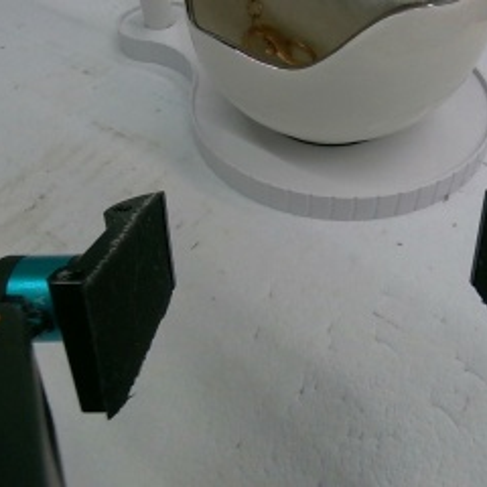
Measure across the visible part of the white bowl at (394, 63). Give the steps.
Actual size ≈ 11.1 cm
Opposite edges: (205, 72), (469, 72)
Size in the image = 469 − 205 = 264 px
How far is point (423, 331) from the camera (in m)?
0.17
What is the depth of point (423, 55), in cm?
15.9
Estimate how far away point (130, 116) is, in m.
0.26
